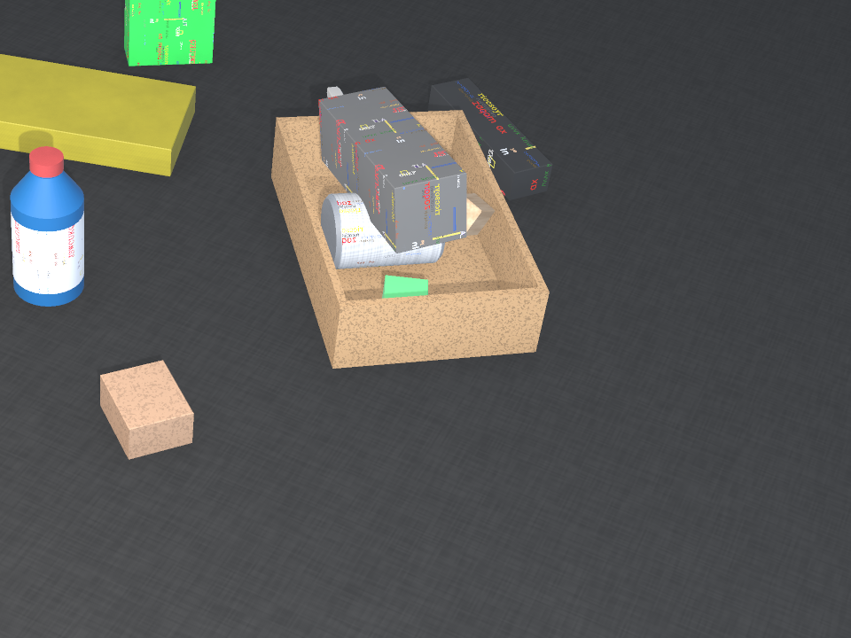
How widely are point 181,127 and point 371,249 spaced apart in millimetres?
281

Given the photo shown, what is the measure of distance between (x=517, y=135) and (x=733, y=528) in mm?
550

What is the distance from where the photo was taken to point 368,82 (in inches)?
76.74

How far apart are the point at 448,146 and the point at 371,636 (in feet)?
2.113

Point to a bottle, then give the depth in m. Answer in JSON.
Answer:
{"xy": [47, 232], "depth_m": 1.532}

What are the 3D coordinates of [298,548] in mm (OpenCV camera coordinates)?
(-105, 190, 1401)

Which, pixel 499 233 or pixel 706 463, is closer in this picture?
pixel 706 463

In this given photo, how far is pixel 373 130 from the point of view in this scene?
1646 mm

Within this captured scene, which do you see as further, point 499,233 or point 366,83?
point 366,83

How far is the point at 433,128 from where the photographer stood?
1.791 meters

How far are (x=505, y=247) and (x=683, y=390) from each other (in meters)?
0.223

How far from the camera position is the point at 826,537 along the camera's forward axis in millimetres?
1490

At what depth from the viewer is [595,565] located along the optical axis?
1.430 meters

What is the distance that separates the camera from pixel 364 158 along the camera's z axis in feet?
5.279

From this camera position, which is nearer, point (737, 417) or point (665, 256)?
point (737, 417)

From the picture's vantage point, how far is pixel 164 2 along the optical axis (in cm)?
186.9

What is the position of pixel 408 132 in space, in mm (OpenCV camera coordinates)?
(-17, -180, 1641)

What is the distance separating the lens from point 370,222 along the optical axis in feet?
5.371
